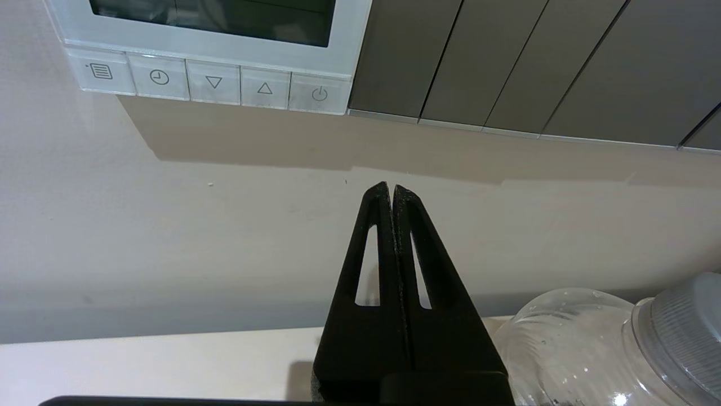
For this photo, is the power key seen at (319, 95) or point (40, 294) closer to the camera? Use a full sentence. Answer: Of the power key seen at (319, 95) and point (40, 294), nearest the camera position is the power key seen at (319, 95).
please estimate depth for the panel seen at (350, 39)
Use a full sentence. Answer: Relative to the camera, the panel seen at (350, 39) sits at a depth of 11.4 cm.
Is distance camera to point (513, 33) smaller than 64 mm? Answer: No.
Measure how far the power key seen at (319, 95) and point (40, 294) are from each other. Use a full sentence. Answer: The direct distance between the power key seen at (319, 95) and point (40, 294) works out to 22.7 cm.
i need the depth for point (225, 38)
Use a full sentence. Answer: Point (225, 38) has a depth from the camera of 10.9 cm.
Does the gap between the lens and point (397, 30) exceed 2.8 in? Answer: Yes.
